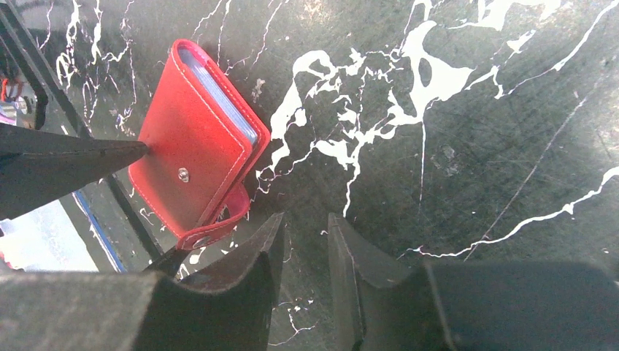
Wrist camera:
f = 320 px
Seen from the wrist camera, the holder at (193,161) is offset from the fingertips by 0.061 m left.
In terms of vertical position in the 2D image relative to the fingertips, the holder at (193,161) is further up.
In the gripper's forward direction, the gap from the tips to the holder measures 0.038 m.
